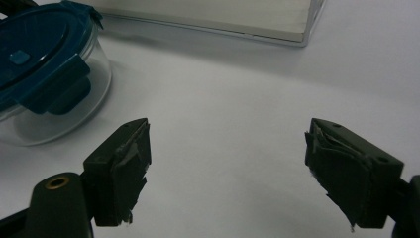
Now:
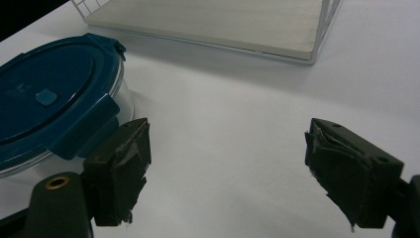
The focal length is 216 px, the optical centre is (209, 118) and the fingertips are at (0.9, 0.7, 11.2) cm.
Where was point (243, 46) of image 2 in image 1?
[232, 28]
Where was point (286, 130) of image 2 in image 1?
[277, 116]
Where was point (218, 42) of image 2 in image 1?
[206, 24]
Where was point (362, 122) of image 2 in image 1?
[355, 106]
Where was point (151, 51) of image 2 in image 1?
[134, 33]
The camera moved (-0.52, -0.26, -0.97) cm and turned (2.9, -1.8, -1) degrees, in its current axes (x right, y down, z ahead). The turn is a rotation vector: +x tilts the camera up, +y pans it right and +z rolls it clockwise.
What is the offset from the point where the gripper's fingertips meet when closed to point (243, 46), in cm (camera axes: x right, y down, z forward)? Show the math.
Match in image 1: (232, 28)
Lens distortion: small
With the camera's turn undone = (232, 28) rotated by (-2.9, 1.8, 1) degrees = (240, 41)
Disparity in y = 41 − 46 = -5 px, too small to triangulate
Depth by eye ≈ 24.7 cm
Right of the camera = (x − centre x) × depth / focal length = (243 − 209) × 24.7 / 216 = 3.9 cm
Down from the camera = (y − centre y) × depth / focal length = (46 − 118) × 24.7 / 216 = -8.2 cm
From the fingertips = (right, down, depth) − fingertips = (3.9, -8.2, 24.7) − (0.9, 0.7, 11.2) = (3.0, -8.9, 13.5) cm
Between the fingers? no
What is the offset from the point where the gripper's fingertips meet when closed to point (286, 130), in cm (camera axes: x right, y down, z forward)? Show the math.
Match in image 1: (277, 116)
Lens distortion: small
With the camera's turn undone = (277, 116) rotated by (-2.9, 1.8, 1) degrees = (285, 128)
Disparity in y = 128 − 130 = -2 px, too small to triangulate
Depth by eye ≈ 18.4 cm
Right of the camera = (x − centre x) × depth / focal length = (286 − 209) × 18.4 / 216 = 6.6 cm
Down from the camera = (y − centre y) × depth / focal length = (130 − 118) × 18.4 / 216 = 1.0 cm
From the fingertips = (right, down, depth) − fingertips = (6.6, 1.0, 18.4) − (0.9, 0.7, 11.2) = (5.7, 0.3, 7.2) cm
Between the fingers? no
